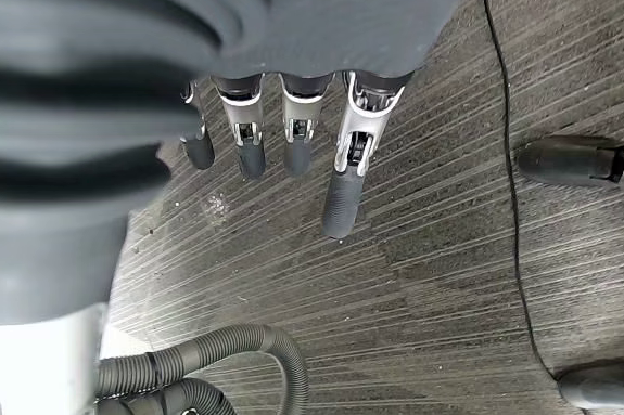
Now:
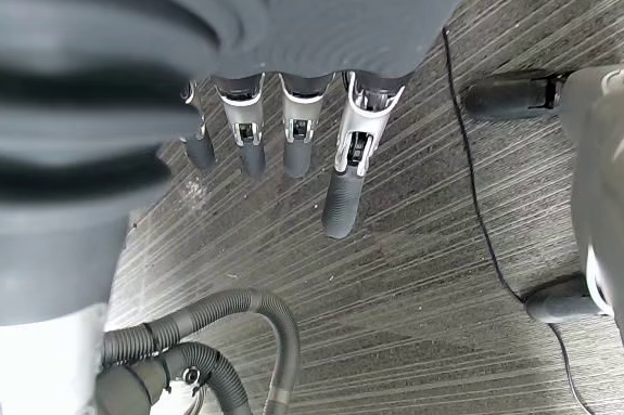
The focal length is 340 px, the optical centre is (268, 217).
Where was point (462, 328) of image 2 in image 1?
[484, 398]
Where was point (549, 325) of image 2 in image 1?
[582, 410]
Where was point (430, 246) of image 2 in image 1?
[460, 304]
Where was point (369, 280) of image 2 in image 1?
[388, 328]
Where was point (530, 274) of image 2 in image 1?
[567, 352]
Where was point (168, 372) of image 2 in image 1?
[166, 412]
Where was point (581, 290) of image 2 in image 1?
[623, 379]
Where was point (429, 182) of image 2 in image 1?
[468, 236]
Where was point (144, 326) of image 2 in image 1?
[148, 356]
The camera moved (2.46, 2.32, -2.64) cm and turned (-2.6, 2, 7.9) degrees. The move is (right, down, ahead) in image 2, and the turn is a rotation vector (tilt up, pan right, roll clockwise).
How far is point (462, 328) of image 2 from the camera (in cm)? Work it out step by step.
Same point in image 1: (484, 398)
Lens distortion: small
Without the rotation = (484, 398) rotated by (2.6, -2, -7.9) degrees = (484, 346)
Parallax in x = 484 - 462 = 22 px
Pixels from centre = 484 - 268 = 216 px
Depth = (focal length * move right - pixels from centre * move ahead) / parallax = (340 * 2.46 - 216 * (-2.64)) / 22 = (836.4 - (-570.24)) / 22 = 1406.64 / 22 = 63.9 cm
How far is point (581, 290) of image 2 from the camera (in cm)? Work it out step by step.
Same point in image 1: (623, 379)
Lens distortion: too large to triangulate
Estimated depth: about 51.9 cm
